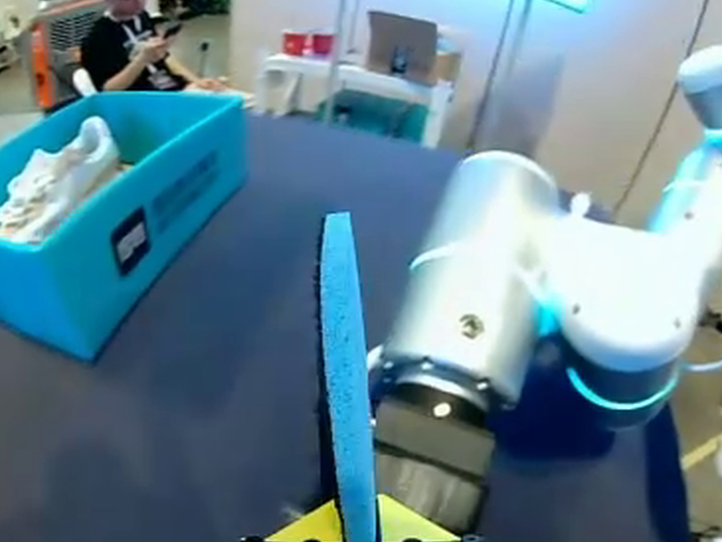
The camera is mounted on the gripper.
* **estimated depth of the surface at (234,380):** 35.5 centimetres
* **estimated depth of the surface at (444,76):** 149.6 centimetres
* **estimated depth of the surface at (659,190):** 164.6 centimetres
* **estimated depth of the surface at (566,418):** 37.1 centimetres
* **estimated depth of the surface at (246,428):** 32.1 centimetres
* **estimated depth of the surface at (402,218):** 59.9 centimetres
